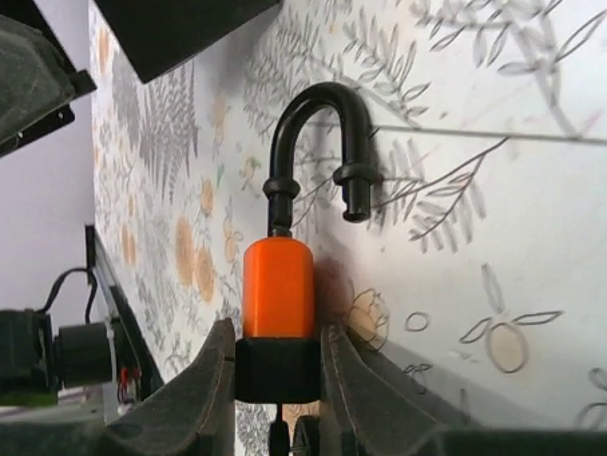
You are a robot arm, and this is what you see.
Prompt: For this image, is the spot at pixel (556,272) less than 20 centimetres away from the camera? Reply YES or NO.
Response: YES

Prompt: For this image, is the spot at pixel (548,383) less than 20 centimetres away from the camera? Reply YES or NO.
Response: YES

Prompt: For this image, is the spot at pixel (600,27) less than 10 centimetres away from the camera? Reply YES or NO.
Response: YES

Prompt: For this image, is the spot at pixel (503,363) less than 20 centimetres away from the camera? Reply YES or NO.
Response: YES

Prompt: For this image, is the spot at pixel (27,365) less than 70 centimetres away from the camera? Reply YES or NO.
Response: YES

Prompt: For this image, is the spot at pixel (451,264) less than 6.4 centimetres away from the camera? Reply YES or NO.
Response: NO

